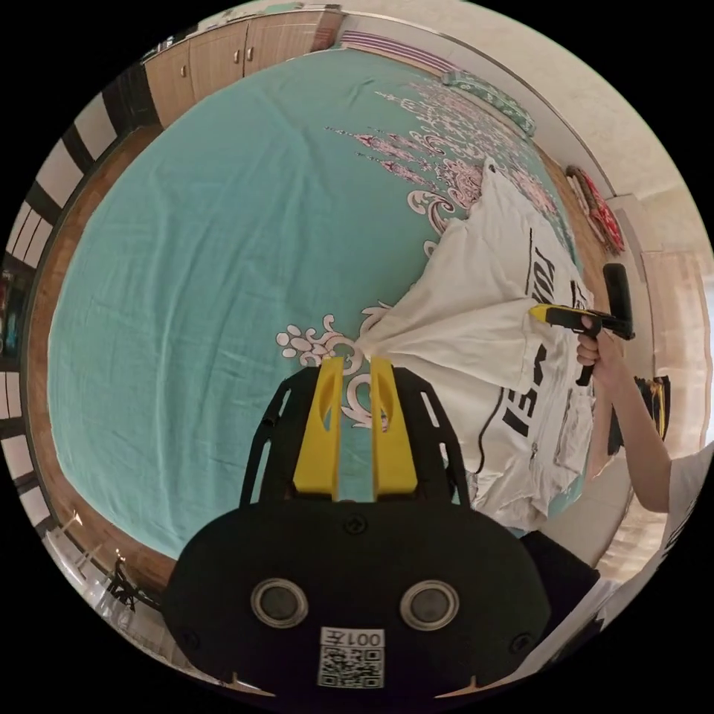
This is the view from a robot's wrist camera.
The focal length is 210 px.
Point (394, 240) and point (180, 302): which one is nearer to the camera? point (180, 302)
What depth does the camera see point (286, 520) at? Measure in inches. 1.8 inches
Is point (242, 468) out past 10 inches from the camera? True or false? false
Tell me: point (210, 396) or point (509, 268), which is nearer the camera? point (210, 396)
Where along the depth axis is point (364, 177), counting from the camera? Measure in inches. 7.4 inches
